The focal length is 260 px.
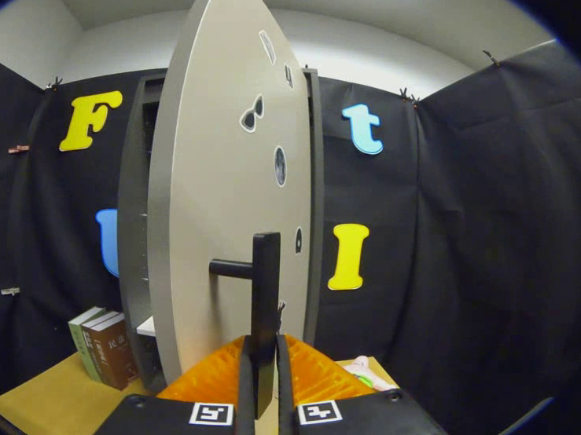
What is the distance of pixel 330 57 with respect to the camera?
1.076 meters

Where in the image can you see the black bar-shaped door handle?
[265, 302]

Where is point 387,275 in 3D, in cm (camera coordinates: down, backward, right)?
(28.3, -103.1, 42.4)

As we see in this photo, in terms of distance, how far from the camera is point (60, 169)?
0.614 meters

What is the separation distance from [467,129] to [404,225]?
1.823ft

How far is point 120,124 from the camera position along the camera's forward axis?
671 millimetres

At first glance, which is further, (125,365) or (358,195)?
(358,195)

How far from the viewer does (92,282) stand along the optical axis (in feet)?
2.083

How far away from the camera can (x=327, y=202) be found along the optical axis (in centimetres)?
99.5

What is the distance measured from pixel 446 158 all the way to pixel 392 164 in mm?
254

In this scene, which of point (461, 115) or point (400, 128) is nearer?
point (461, 115)

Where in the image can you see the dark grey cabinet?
[137, 192]

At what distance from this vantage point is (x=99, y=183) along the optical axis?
2.144ft

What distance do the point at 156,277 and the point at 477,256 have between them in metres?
0.997

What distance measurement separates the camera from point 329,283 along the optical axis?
3.225 feet

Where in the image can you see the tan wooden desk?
(46, 404)

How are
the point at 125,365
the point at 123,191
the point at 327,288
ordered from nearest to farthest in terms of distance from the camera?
the point at 123,191
the point at 125,365
the point at 327,288

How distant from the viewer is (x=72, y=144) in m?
0.625

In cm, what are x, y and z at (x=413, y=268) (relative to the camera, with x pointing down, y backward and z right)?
(25.3, -104.7, 55.9)

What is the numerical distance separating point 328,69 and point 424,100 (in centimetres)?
50.6
